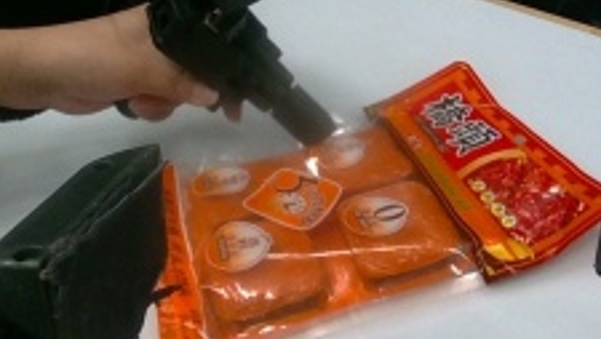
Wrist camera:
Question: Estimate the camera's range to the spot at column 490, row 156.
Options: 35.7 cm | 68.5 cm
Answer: 35.7 cm

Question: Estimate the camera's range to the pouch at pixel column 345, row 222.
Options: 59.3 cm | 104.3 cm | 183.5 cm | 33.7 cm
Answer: 33.7 cm

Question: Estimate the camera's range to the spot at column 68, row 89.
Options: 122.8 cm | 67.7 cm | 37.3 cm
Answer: 37.3 cm

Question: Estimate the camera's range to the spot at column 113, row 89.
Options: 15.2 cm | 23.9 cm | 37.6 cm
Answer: 37.6 cm

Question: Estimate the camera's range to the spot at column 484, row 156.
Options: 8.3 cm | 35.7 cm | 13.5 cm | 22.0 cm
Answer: 35.7 cm

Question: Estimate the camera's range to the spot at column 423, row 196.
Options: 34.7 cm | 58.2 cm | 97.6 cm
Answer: 34.7 cm

